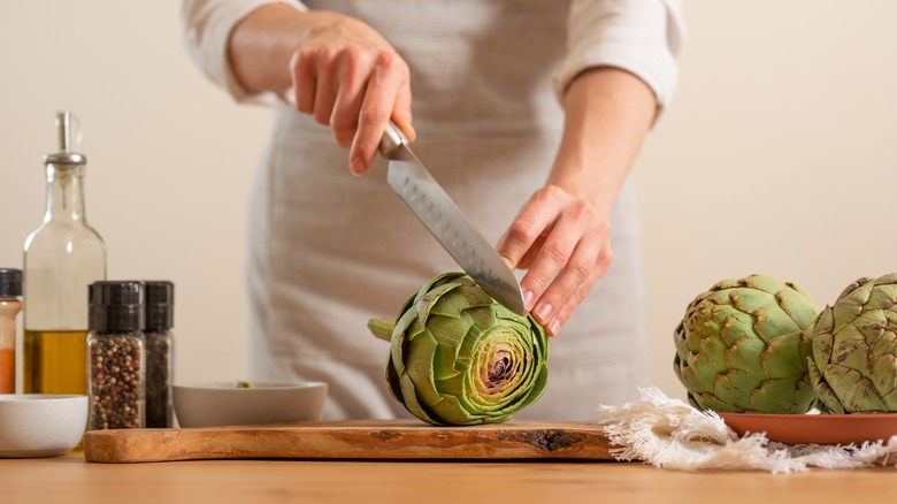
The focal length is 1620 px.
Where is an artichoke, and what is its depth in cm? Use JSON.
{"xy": [462, 353], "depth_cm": 127.8}
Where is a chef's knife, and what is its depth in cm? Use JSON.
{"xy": [449, 221], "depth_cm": 132.0}
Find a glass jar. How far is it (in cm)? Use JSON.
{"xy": [116, 356], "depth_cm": 134.1}
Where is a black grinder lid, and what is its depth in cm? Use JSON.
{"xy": [115, 306], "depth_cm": 133.3}
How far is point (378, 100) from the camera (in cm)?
136.6
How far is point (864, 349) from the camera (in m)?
1.186
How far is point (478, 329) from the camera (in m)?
1.286
